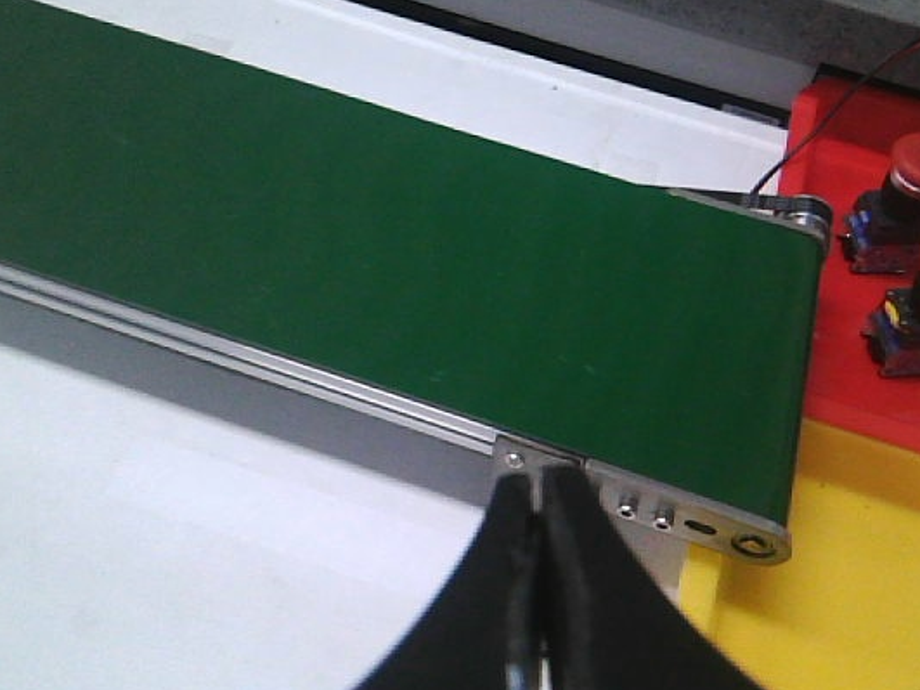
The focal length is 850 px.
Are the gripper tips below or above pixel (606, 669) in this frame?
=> above
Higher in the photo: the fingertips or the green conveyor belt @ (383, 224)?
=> the green conveyor belt @ (383, 224)
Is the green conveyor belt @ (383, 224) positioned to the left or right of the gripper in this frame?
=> left
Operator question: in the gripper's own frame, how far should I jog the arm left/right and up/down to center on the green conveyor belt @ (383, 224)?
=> left: 70 mm / down: 26 mm
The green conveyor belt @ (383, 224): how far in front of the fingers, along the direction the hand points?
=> around 262 mm
